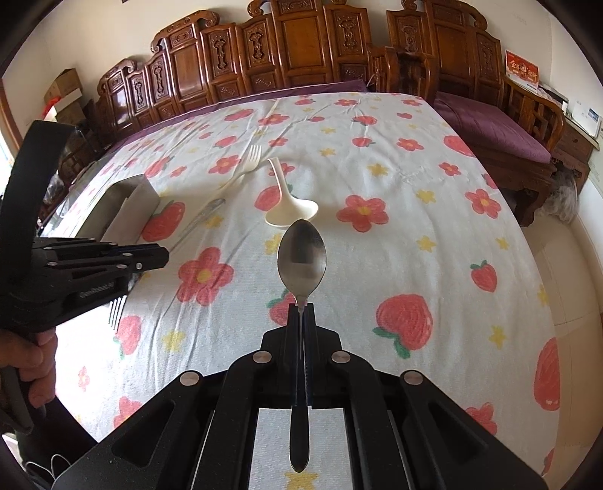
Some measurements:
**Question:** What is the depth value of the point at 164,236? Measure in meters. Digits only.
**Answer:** 0.273

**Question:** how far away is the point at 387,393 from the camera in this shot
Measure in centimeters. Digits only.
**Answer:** 6.5

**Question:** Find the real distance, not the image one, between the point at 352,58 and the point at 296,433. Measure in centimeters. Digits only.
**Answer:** 132.5

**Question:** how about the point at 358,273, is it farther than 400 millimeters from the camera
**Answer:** No.

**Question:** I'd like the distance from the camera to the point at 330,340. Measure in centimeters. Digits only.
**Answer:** 9.2

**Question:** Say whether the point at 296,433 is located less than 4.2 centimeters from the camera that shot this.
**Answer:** No.

